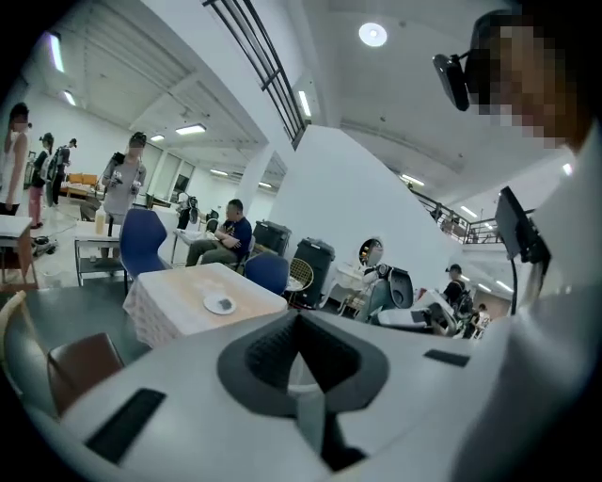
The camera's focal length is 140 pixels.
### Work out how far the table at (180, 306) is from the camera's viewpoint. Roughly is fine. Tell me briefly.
Along the camera's viewing axis, the table at (180, 306) is 45 centimetres out.

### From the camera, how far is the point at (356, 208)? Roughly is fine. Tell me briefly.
Looking through the camera, the point at (356, 208) is about 261 centimetres away.

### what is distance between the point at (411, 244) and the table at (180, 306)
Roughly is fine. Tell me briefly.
The table at (180, 306) lies at a distance from the point at (411, 244) of about 326 centimetres.

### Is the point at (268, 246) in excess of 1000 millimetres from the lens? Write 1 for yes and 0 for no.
1

